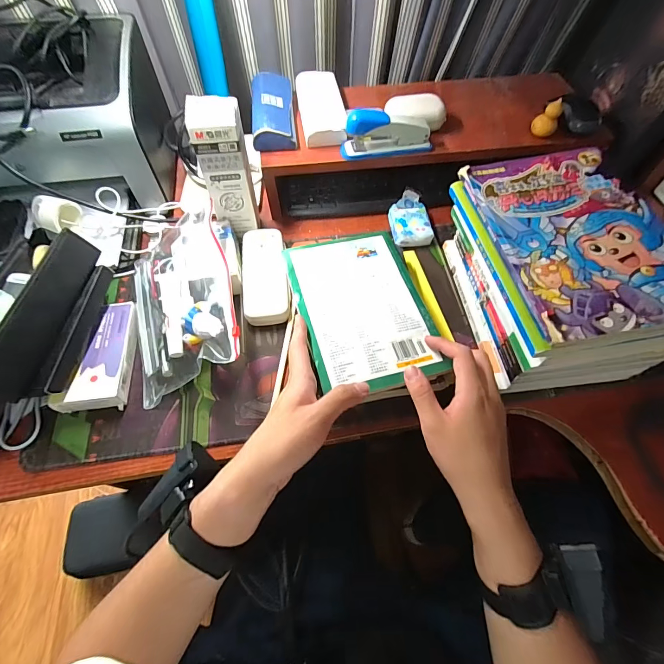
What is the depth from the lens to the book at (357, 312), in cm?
42.5
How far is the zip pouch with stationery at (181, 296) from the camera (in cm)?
45.3
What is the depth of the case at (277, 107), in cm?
54.7
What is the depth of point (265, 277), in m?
0.493
